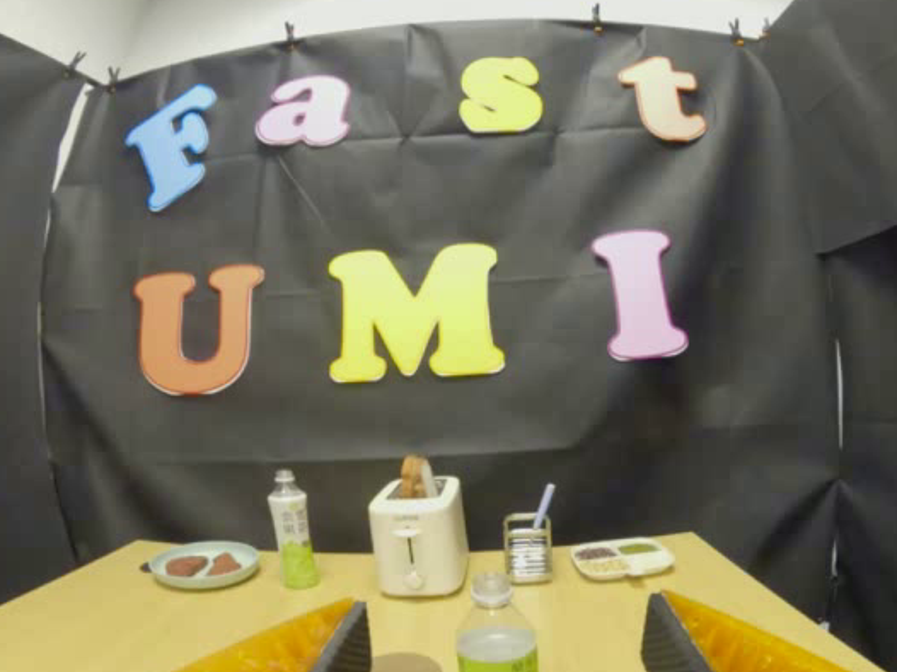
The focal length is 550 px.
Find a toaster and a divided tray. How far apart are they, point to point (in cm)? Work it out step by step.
Toaster: pixel (420, 536), depth ~ 75.3 cm
Divided tray: pixel (623, 558), depth ~ 82.1 cm
Difference across the image ~ 31.5 cm
Depth difference = 82.1 - 75.3 = 6.8 cm
Distance = sqrt(difference across the image**2 + depth difference**2) = sqrt(31.5**2 + 6.8**2) = 32.2 cm
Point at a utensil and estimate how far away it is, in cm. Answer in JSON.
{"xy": [527, 546], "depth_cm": 81.7}
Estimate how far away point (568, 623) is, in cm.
63.8
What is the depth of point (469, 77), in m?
1.09
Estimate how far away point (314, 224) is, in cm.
105.5
